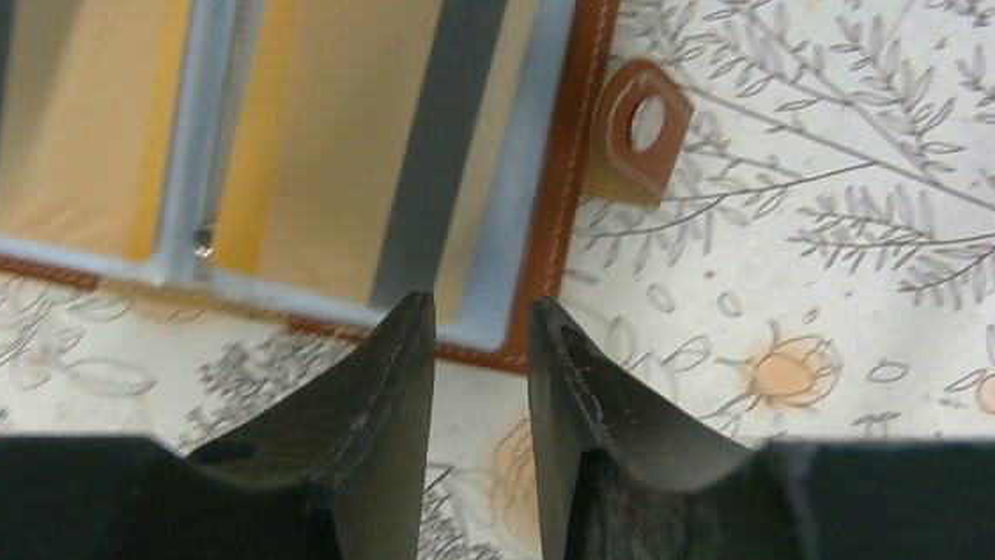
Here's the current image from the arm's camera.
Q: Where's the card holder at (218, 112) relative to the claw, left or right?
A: left
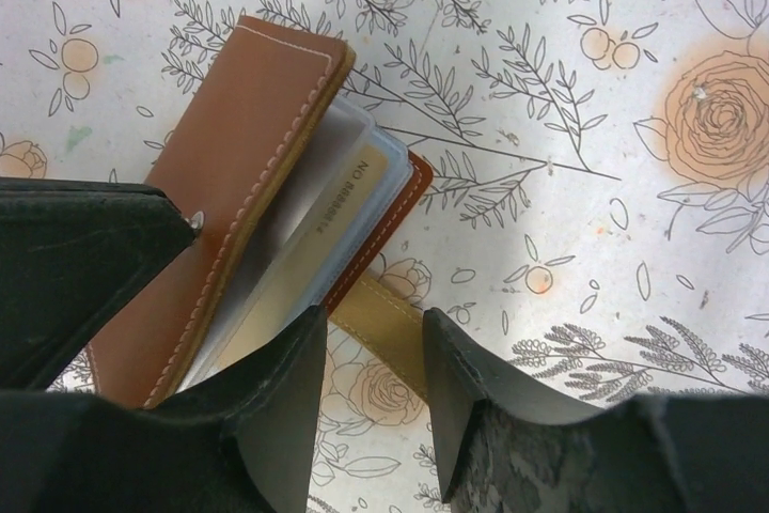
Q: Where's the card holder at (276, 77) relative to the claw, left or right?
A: left
